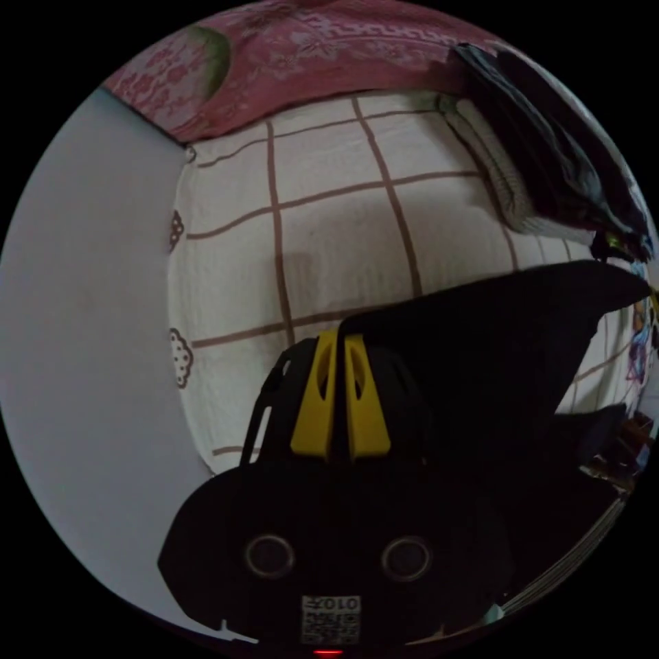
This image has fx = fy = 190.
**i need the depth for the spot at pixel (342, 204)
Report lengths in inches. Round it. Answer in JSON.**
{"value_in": 13}

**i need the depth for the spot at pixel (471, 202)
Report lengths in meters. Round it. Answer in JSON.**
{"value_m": 0.28}

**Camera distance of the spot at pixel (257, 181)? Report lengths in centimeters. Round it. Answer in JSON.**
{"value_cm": 35}

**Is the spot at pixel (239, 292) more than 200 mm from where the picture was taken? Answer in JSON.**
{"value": true}

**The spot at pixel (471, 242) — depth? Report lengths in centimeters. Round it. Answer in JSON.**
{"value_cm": 29}

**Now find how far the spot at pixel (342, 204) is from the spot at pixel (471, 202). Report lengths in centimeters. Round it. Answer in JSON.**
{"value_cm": 28}

